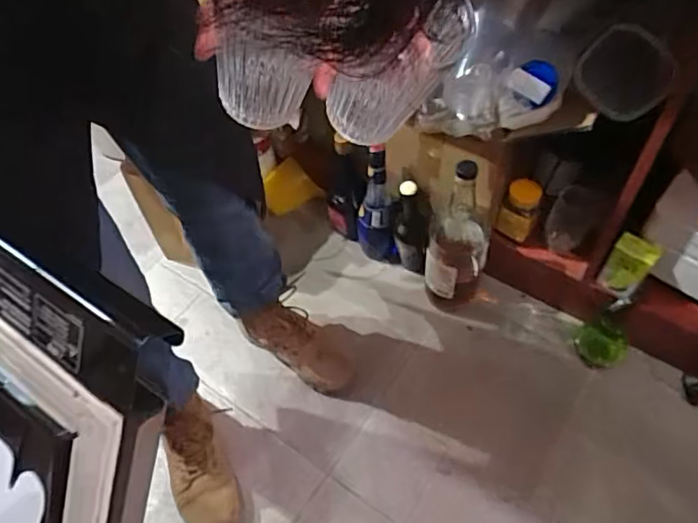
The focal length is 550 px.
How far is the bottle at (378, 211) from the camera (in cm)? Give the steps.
Edge pixels: (369, 147), (381, 261)
Physical size ≈ 22.0 cm
Size in the image = √((381 − 369)² + (261 − 147)²) = 115 px
Depth = focal length × physical size / size in the image = 550 × 22.0 / 115 = 105.2 cm
